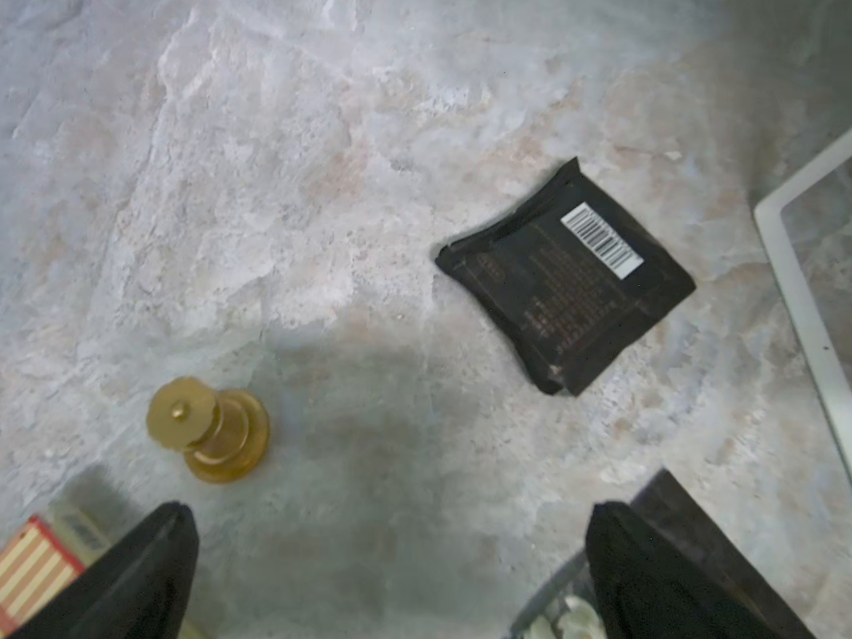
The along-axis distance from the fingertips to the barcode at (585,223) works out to 11.9 cm.
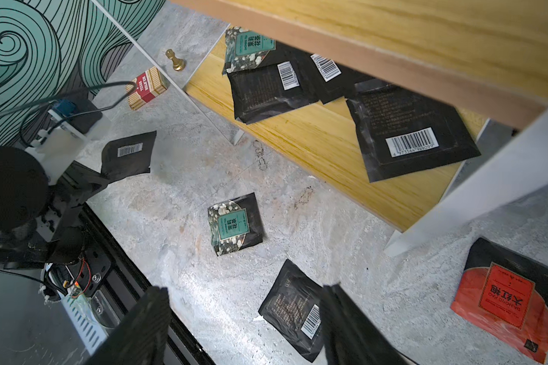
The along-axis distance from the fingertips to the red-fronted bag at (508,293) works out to 12.3 cm.
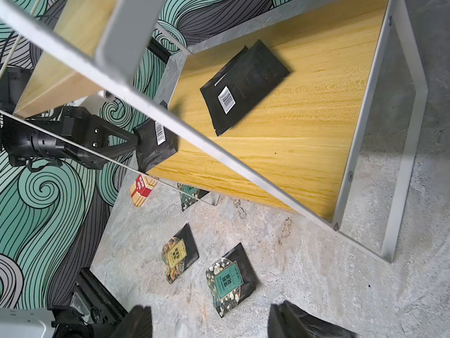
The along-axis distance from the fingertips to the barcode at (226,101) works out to 22.7 cm.
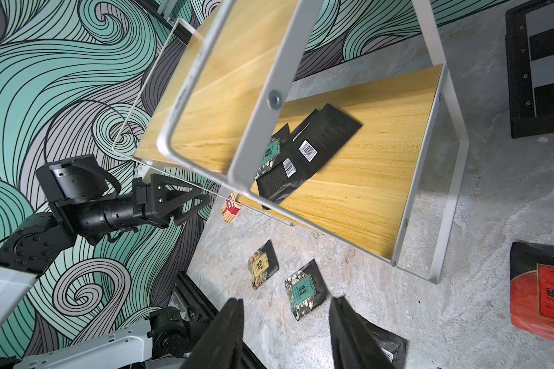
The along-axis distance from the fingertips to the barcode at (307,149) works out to 22.7 cm.
